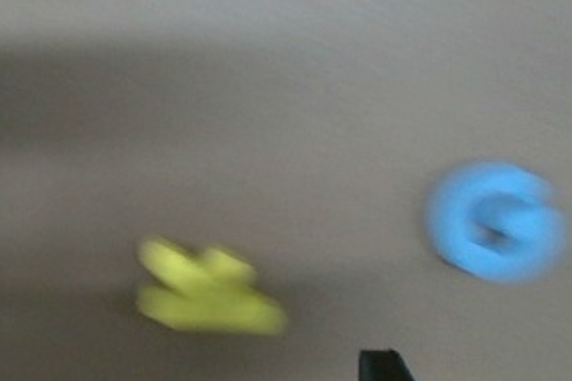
Operator: gripper aperture needed for the round blue letter near x=497, y=219?
Robot: About 4.0cm.
Operator: Judging from the image, how far is the round blue letter near x=497, y=219 from the yellow letter near x=209, y=288?
Robot: Just about 8.3cm.
Operator: How far from the camera would you say the yellow letter near x=209, y=288 is?
Robot: About 21.4cm.
